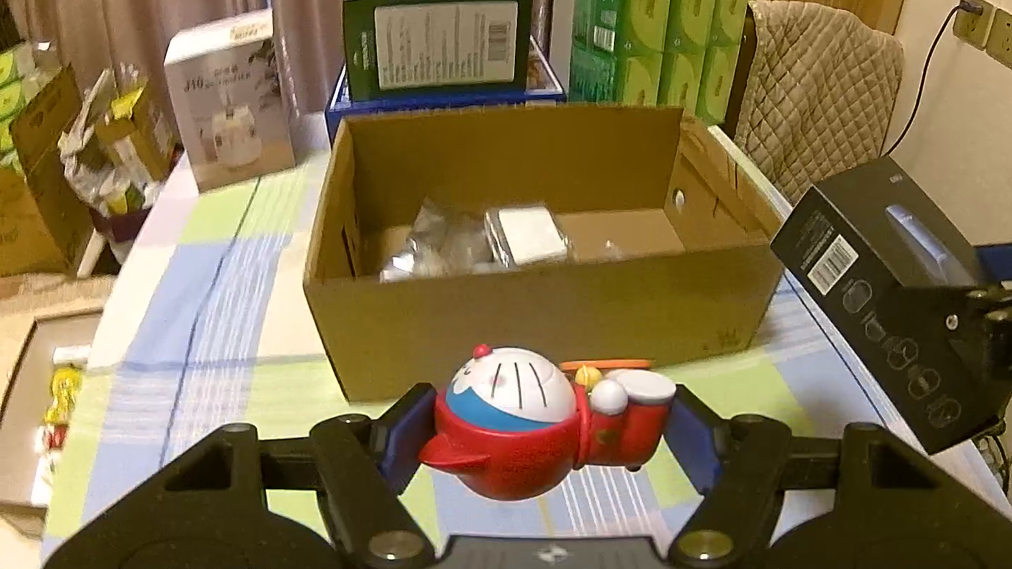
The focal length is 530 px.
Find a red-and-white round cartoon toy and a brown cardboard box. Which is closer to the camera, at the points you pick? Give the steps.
Red-and-white round cartoon toy: at (516, 423), depth ≈ 12.4 cm
Brown cardboard box: at (642, 180), depth ≈ 54.5 cm
Depths: 12.4 < 54.5
Closer: red-and-white round cartoon toy
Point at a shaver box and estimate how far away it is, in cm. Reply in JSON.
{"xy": [221, 71], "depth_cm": 46.7}
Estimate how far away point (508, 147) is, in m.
0.48
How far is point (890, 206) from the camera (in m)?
0.20
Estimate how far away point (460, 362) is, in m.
0.36
